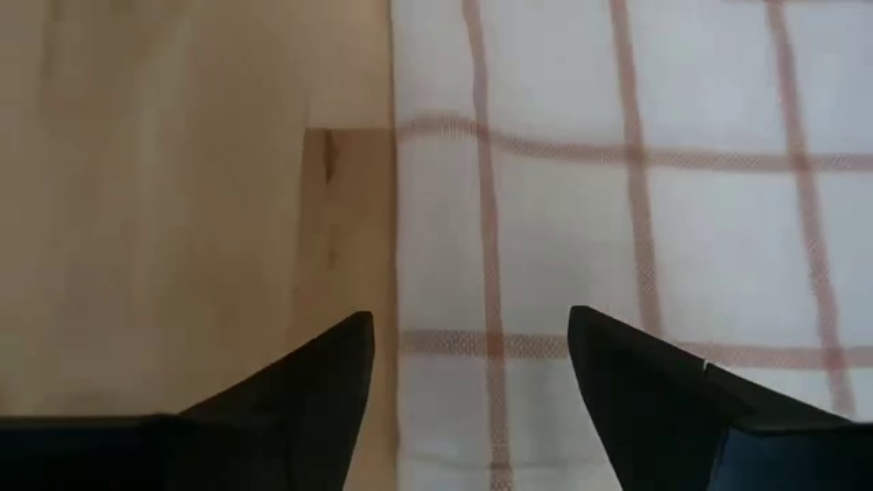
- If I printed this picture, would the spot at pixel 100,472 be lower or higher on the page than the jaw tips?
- Lower.
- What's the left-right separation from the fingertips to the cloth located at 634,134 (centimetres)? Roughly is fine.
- Right 5 cm.
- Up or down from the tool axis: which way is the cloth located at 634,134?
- Up.
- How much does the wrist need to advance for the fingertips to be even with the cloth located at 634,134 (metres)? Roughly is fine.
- 0.05 m.
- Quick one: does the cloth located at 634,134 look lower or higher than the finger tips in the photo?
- Higher.
